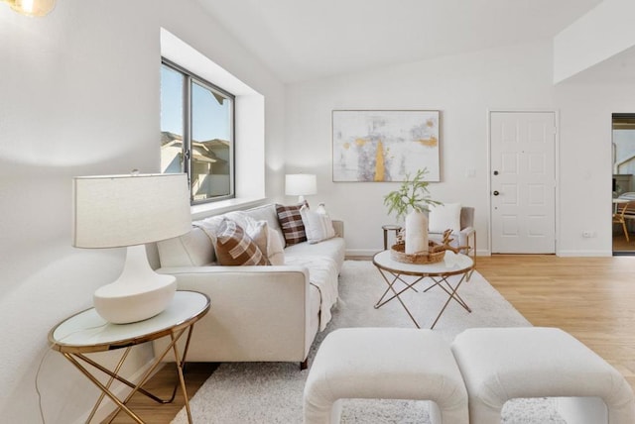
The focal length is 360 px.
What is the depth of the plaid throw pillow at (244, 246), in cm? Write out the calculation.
Edges: (215, 255), (266, 255)
Real size ≈ 30.0 cm
Size in the image = 266 − 215 = 51 px
Depth = focal length × real size ÷ size in the image = 360 × 30.0 ÷ 51 = 211.8 cm
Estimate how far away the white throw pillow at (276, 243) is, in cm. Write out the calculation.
Edges: (274, 228), (276, 265)
Real size ≈ 24.6 cm
Size in the image = √((276 − 274)² + (265 − 228)²) = 37 px
Depth = focal length × real size ÷ size in the image = 360 × 24.6 ÷ 37 = 239.4 cm
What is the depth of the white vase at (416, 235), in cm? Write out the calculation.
Edges: (416, 211), (415, 254)
Real size ≈ 32.4 cm
Size in the image = √((416 − 415)² + (254 − 211)²) = 43 px
Depth = focal length × real size ÷ size in the image = 360 × 32.4 ÷ 43 = 271.3 cm
